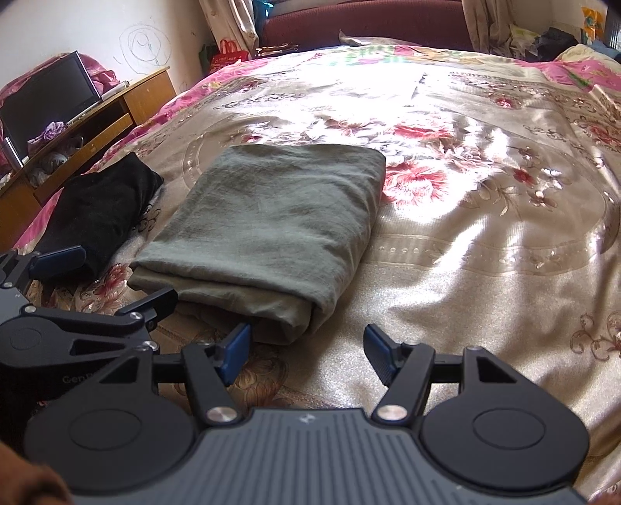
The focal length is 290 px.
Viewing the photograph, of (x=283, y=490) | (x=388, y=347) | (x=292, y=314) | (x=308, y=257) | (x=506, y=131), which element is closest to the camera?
(x=283, y=490)

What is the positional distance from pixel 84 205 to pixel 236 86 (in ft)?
2.162

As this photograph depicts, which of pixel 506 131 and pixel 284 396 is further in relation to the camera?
pixel 506 131

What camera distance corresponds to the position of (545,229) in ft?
0.709

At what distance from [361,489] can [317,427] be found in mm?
18

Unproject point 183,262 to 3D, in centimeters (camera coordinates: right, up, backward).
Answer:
(-8.9, 0.0, -19.8)

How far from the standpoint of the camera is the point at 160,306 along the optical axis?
0.159m

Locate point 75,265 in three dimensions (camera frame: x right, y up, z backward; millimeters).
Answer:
(-189, -3, -181)

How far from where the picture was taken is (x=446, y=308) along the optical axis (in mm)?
188

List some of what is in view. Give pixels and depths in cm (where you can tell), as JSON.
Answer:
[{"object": "wooden desk", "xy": [93, 117], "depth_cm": 103.5}, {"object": "monitor", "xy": [51, 101]}]

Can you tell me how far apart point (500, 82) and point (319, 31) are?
1.727 m

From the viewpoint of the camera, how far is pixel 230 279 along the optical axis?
0.176m

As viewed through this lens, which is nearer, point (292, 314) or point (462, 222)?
point (292, 314)

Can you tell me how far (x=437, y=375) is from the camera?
8.3 centimetres

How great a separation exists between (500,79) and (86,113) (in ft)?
5.973

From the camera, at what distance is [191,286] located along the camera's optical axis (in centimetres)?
18.7

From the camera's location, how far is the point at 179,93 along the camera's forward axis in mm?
1905

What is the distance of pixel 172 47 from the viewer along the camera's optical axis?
1680mm
